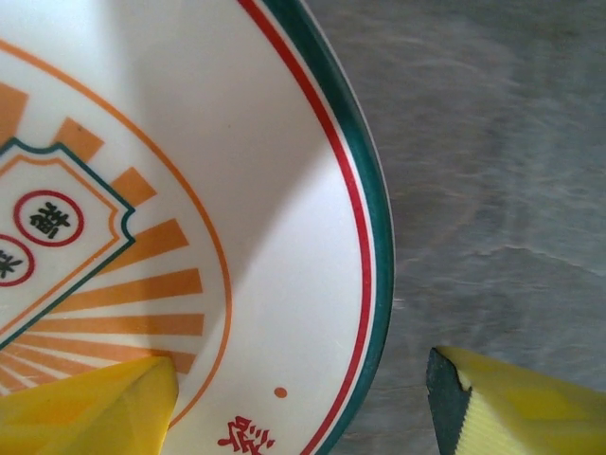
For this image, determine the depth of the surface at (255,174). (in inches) 2.8 inches
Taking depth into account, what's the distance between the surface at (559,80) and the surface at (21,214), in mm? 117 millimeters
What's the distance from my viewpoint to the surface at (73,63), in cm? 6.1 centimeters
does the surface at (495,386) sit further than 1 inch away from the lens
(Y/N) Y
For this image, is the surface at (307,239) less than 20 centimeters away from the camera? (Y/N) Y
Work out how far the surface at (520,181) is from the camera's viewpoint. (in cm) 9.4 centimeters
